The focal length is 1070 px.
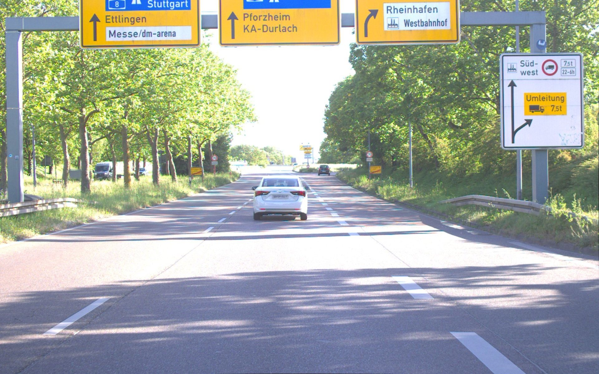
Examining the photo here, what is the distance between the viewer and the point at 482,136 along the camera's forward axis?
5243 cm

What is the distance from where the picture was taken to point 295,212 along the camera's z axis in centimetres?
3381

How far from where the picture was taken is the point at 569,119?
30771 millimetres

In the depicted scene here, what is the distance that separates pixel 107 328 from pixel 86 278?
525 cm

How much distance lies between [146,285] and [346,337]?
5.31m

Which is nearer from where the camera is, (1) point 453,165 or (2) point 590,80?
(2) point 590,80

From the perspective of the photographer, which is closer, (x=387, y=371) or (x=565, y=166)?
(x=387, y=371)

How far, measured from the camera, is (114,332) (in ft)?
34.1

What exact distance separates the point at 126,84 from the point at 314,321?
4110cm

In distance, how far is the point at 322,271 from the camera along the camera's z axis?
17421 millimetres

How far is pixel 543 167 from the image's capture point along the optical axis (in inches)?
1607

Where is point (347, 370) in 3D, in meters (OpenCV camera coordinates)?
(0.40, 1.49, 8.54)

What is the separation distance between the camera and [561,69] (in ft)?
101

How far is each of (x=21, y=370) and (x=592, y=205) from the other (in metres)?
21.3

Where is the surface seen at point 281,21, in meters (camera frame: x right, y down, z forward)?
(-0.44, -4.60, 30.60)

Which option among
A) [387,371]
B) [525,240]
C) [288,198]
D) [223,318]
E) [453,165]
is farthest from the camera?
[453,165]

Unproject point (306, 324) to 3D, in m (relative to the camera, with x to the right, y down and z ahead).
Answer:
(0.09, 1.45, 11.04)

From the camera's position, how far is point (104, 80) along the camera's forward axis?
49.7 meters

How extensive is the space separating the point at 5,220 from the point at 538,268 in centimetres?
1321

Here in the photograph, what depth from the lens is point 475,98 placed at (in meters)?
49.2

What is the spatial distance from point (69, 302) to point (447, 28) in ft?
65.6

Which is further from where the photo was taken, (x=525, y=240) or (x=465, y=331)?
(x=525, y=240)

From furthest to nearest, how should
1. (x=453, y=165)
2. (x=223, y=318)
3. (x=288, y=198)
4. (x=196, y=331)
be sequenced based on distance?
(x=453, y=165), (x=288, y=198), (x=223, y=318), (x=196, y=331)
